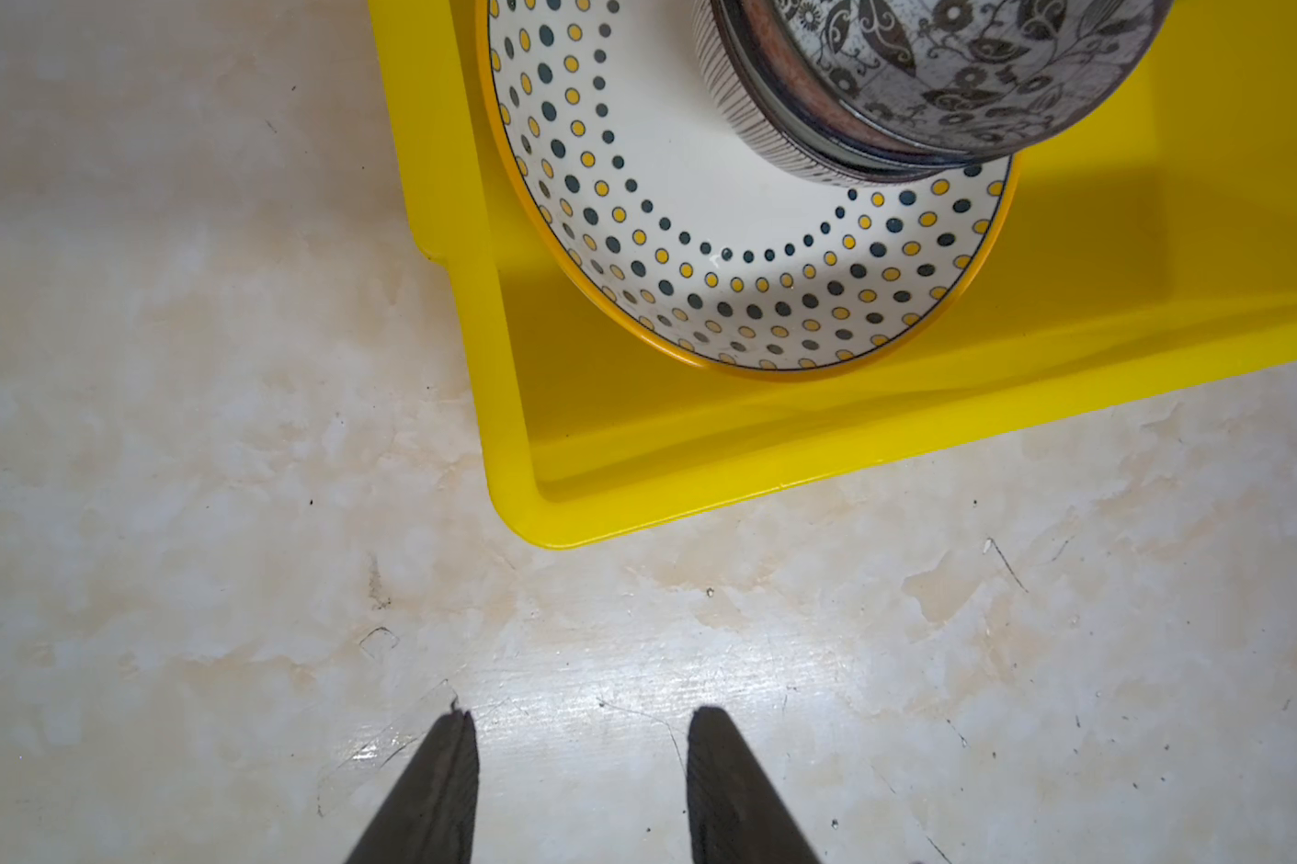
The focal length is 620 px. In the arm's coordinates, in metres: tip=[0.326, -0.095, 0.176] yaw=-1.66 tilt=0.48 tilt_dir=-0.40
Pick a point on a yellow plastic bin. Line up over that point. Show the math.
Yellow plastic bin: pixel (1224, 235)
Spot straight below the gripper: (505, 527)
Gap right in the image ≈ 0.332 m
Gap up in the image ≈ 0.121 m
Image right, in the arm's axes = (cos(yaw), sin(yaw)) = (cos(-1.66), sin(-1.66)) = (-0.089, -0.996)
Image up, in the arm's axes = (-sin(yaw), cos(yaw)) = (0.996, -0.089)
Move = gap right × image right + gap up × image up = 0.332 × (-0.089, -0.996) + 0.121 × (0.996, -0.089) = (0.091, -0.341) m
Goal = tip + move = (0.326, -0.095) + (0.091, -0.341) = (0.417, -0.436) m
Length of the move = √(0.091² + (-0.341)²) = 0.353 m
Lined up before the move (within 0.02 m)? 0.353 ≥ 0.02, so no
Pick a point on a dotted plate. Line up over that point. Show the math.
Dotted plate: pixel (759, 270)
Spot straight below the gripper: (505, 527)
Gap right in the image ≈ 0.094 m
Gap up in the image ≈ 0.097 m
Image right, in the arm's axes = (cos(yaw), sin(yaw)) = (cos(-1.66), sin(-1.66)) = (-0.089, -0.996)
Image up, in the arm's axes = (-sin(yaw), cos(yaw)) = (0.996, -0.089)
Move = gap right × image right + gap up × image up = 0.094 × (-0.089, -0.996) + 0.097 × (0.996, -0.089) = (0.088, -0.102) m
Goal = tip + move = (0.326, -0.095) + (0.088, -0.102) = (0.414, -0.197) m
Length of the move = √(0.088² + (-0.102)²) = 0.135 m
Lined up before the move (within 0.02 m)? 0.135 ≥ 0.02, so no
